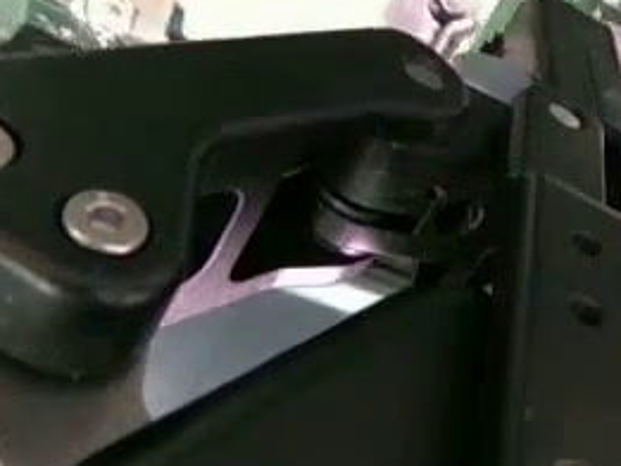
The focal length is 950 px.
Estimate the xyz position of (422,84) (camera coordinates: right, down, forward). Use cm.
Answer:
(1.3, -1.8, 11.1)

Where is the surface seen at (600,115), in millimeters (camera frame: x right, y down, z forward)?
(40, -16, 126)

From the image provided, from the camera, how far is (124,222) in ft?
0.259

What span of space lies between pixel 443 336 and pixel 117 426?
0.028 metres

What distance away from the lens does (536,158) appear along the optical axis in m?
0.106

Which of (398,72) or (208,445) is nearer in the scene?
(208,445)

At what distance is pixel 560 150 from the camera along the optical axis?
10.9 centimetres

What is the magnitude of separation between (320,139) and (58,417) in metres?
0.039

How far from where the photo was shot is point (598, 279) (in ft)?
0.288

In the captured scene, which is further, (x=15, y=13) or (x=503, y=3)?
(x=15, y=13)

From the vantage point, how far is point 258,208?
10.6 cm

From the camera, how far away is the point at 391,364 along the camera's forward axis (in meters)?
0.081

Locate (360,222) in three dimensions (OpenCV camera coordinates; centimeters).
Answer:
(0.6, -0.1, 11.2)

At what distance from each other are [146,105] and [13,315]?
0.079 feet

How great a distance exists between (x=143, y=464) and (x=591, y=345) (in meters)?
0.037

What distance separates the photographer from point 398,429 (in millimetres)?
76

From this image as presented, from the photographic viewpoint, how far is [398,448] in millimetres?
75

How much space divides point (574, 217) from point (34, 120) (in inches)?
2.03

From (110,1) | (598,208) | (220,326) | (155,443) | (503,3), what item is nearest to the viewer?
(155,443)

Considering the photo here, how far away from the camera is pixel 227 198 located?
10.2 centimetres

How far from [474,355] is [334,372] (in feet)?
0.045

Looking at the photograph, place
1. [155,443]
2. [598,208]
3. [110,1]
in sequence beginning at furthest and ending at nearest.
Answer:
[110,1], [598,208], [155,443]

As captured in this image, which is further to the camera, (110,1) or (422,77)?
(110,1)
